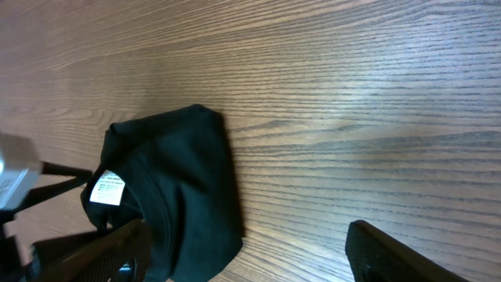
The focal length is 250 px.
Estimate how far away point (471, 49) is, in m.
0.173
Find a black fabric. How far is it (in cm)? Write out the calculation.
Position in the image: (166, 153)
Endpoints: (89, 218), (235, 185)
Size in the image = √((235 - 89)² + (218 - 185)²) = 150 px
Real size ≈ 14.5 cm
Distance from the camera = focal length · real size / size in the image = 250 · 14.5 / 150 = 24.2 cm
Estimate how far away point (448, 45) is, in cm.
17.9
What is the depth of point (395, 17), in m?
0.194
